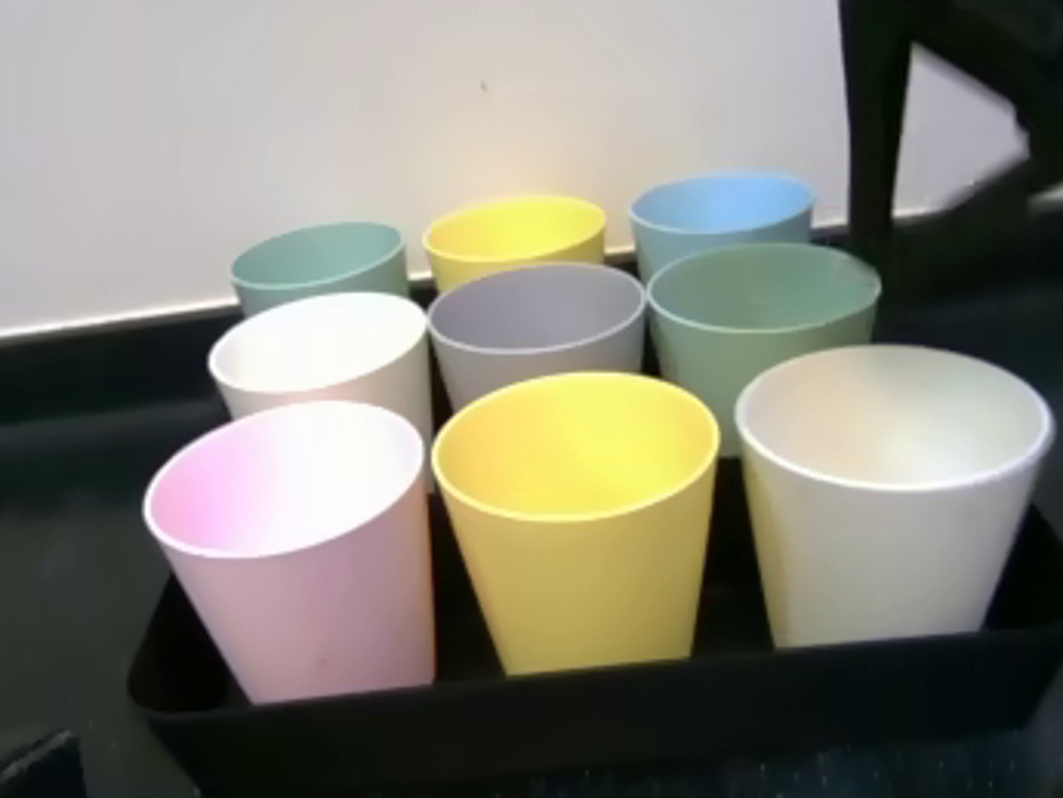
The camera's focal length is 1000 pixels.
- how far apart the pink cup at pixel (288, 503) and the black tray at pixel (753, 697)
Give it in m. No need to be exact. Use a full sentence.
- The distance of the pink cup at pixel (288, 503) from the black tray at pixel (753, 697) is about 0.14 m.
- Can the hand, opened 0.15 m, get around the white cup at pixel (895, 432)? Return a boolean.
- true
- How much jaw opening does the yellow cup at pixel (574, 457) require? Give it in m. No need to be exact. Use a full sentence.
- The real width of the yellow cup at pixel (574, 457) is roughly 0.06 m.
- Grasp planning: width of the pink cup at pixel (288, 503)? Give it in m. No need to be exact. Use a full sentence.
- The pink cup at pixel (288, 503) is roughly 0.07 m across.
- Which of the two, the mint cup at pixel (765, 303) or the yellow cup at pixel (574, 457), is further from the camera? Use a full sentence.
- Of the mint cup at pixel (765, 303) and the yellow cup at pixel (574, 457), the one farther from the camera is the mint cup.
